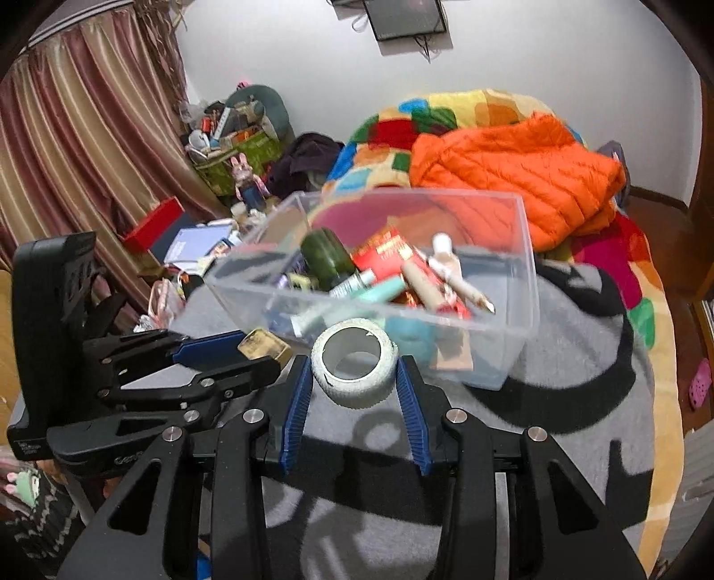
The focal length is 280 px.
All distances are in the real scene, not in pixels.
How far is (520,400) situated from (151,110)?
7.327ft

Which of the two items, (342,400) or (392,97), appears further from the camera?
(392,97)

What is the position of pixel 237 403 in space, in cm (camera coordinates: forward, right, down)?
(20.7, -9.6, 9.1)

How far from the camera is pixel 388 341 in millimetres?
117

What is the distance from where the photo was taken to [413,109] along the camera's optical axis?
0.705 meters

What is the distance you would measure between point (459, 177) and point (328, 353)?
491 millimetres

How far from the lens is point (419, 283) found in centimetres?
20.8

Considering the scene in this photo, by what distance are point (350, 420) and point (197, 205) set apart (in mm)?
1917

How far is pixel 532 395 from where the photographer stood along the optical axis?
156 mm

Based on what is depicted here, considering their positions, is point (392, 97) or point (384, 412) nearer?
point (384, 412)

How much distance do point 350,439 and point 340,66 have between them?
5.992 ft

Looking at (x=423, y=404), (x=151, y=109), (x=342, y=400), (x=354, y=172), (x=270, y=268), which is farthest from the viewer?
(x=151, y=109)

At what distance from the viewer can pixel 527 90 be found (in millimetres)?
980

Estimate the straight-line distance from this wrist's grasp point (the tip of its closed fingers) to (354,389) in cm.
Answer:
2.3

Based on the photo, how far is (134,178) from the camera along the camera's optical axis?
1216mm

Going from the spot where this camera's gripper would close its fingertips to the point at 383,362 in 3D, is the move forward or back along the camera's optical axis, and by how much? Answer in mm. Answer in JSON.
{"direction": "back", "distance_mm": 18}

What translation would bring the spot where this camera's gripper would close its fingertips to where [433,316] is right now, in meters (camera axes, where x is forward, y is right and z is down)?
(0.011, 0.042, -0.026)

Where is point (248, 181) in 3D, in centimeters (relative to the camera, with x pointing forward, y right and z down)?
(109.1, -45.8, -51.2)

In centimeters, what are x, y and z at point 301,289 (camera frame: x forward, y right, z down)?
(24.6, -4.5, -0.6)

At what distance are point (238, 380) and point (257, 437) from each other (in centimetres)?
6.9

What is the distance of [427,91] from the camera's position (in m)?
1.232

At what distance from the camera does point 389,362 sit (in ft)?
0.364

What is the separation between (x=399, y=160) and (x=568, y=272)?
0.573 metres

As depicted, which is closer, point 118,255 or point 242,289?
point 242,289

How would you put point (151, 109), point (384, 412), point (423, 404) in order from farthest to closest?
point (151, 109), point (384, 412), point (423, 404)

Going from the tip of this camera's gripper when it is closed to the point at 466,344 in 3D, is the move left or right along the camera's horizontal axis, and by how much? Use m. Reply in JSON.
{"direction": "right", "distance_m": 0.063}

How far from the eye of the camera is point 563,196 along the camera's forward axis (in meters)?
0.326
